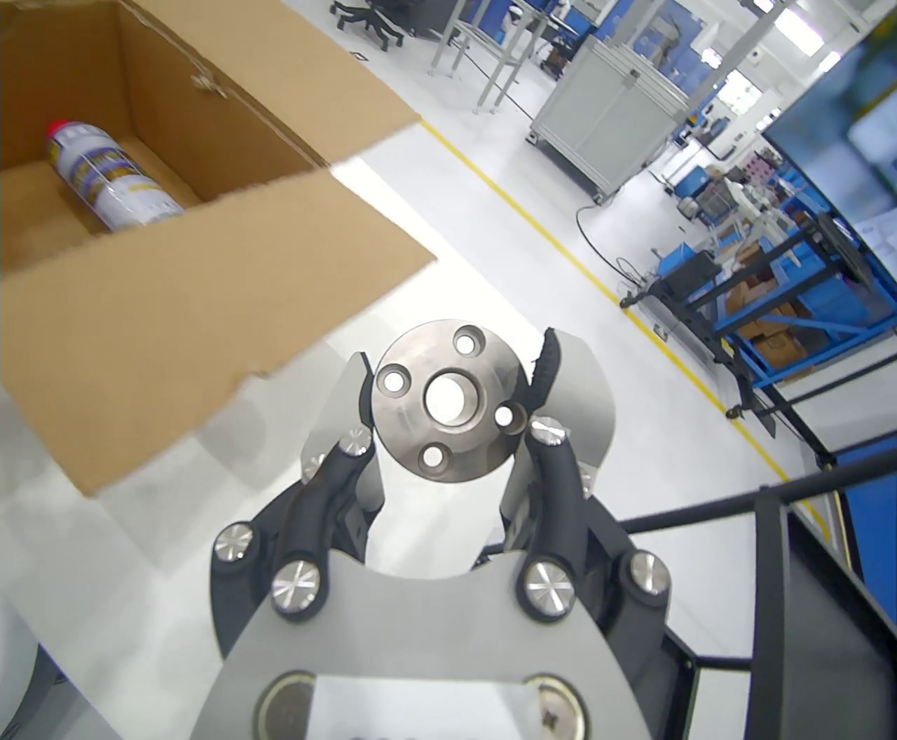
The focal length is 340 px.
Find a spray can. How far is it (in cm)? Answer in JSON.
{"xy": [85, 155], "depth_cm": 28.0}
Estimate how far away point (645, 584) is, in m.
0.066
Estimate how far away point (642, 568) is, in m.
0.069
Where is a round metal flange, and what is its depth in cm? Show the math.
Position in the image: (465, 446)
Endpoints: (447, 481), (450, 320)
Span in the image = √((450 - 447)² + (481 - 320)²) = 161 px
Real span ≈ 5.2 cm
Depth = focal length × real span / span in the image = 340 × 5.2 / 161 = 11.0 cm
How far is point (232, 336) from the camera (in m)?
0.171
